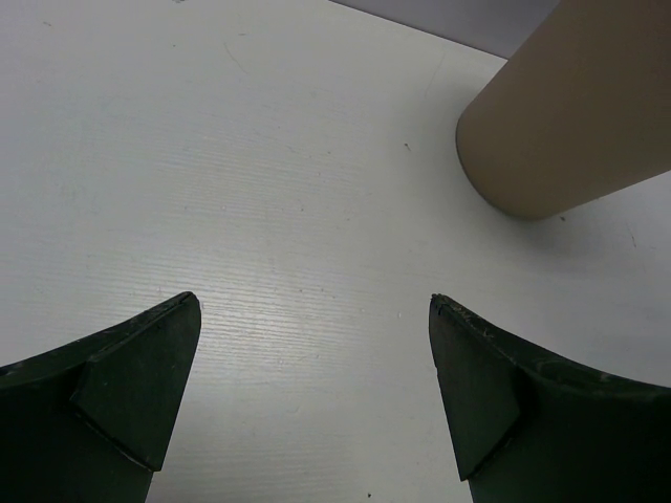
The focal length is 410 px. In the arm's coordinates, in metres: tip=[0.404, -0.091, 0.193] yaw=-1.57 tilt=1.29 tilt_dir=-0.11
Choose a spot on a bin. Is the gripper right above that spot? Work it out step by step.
Bin: at (571, 105)
Going straight down, the gripper lands at: (236, 361)
Offset right in the image ~ 0.219 m
Offset up in the image ~ 0.186 m
Image right, in the arm's axes = (cos(yaw), sin(yaw)) = (cos(-1.57), sin(-1.57)) = (0.001, -1.000)
Image up, in the arm's axes = (-sin(yaw), cos(yaw)) = (1.000, 0.001)
Move = offset right * image right + offset up * image up = 0.219 * (0.001, -1.000) + 0.186 * (1.000, 0.001) = (0.186, -0.219) m
Target = tip + move = (0.404, -0.091) + (0.186, -0.219) = (0.590, -0.310) m
Distance to move = sqrt(0.186**2 + (-0.219)**2) = 0.287 m
Lined up (within 0.02 m)? 0.287 >= 0.02, so no
